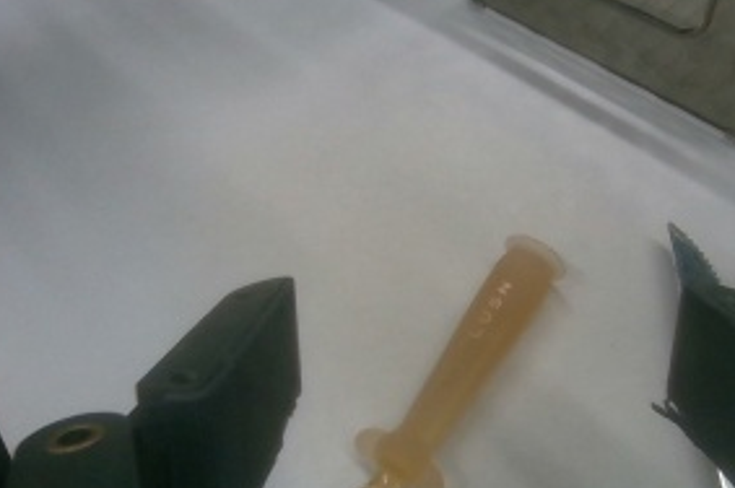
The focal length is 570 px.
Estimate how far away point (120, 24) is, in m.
0.29
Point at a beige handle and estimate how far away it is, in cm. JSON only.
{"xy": [512, 294], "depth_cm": 16.9}
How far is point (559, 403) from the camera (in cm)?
16.3
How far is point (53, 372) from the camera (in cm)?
18.7
